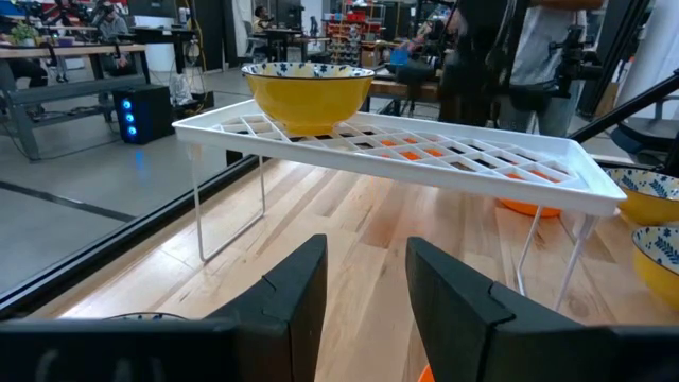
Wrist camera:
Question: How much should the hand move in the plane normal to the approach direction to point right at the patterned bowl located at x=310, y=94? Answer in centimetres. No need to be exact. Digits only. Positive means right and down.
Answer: (-4, -4)

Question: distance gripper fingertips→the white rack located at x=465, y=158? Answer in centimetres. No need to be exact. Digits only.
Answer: 18

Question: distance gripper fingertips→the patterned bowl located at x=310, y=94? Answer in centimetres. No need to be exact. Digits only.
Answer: 20

